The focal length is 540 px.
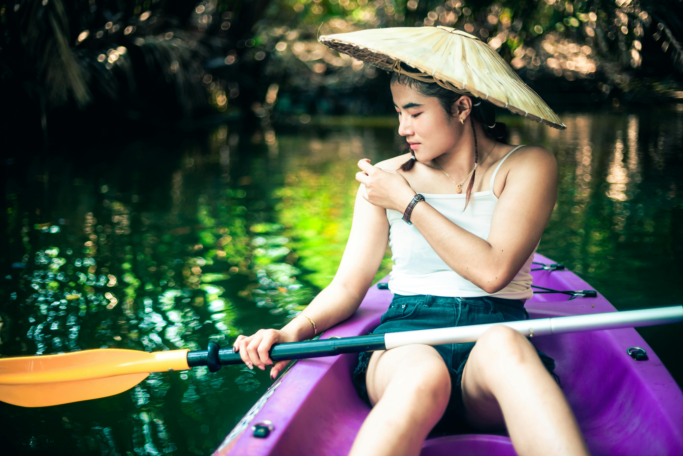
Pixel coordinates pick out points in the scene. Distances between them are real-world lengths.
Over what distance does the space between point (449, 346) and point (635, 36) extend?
2.19m

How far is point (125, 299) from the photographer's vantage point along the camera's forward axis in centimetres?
268

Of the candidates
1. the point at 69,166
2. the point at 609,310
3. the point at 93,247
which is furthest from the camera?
the point at 69,166

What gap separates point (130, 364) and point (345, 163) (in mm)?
5216

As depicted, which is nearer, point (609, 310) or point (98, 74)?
point (609, 310)

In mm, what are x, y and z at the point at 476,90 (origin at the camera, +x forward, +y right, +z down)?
(1214, 306, -310)

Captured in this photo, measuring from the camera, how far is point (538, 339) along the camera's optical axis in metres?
1.63

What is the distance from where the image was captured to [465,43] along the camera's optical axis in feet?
4.41

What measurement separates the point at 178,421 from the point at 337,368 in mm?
715

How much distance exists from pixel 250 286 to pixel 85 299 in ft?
2.66

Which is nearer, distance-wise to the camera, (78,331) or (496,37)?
(78,331)

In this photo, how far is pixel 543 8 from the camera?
3.19 metres

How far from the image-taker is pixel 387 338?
125cm

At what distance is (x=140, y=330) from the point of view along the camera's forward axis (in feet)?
7.73

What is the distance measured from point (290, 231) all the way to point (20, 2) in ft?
13.6

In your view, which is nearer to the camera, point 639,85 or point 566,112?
point 639,85

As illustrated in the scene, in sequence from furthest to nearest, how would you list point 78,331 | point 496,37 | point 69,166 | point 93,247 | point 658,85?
point 69,166 → point 496,37 → point 93,247 → point 658,85 → point 78,331

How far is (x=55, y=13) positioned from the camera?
572 centimetres

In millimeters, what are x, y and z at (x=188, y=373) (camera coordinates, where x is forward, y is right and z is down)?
(2037, -580, 551)

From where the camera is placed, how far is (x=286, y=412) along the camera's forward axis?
3.68ft

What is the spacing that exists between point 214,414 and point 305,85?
42.9 feet

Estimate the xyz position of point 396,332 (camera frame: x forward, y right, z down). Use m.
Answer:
(1.26, 0.13, 0.25)

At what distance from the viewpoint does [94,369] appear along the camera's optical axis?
1.62 metres
